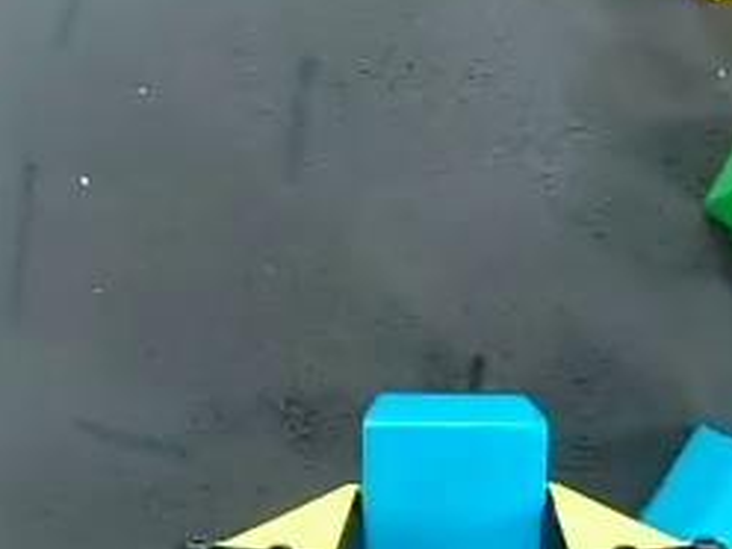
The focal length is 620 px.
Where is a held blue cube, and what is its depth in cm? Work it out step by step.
Location: (450, 485)
Edge pixels: (361, 491), (544, 491)
Apparent span = 544 − 361 = 183 px
Actual span ≈ 3.0 cm
Depth = focal length × actual span / apparent span = 620 × 3.0 / 183 = 10.2 cm
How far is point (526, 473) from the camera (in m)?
0.097
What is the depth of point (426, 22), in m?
0.152
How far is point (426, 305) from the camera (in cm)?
14.5
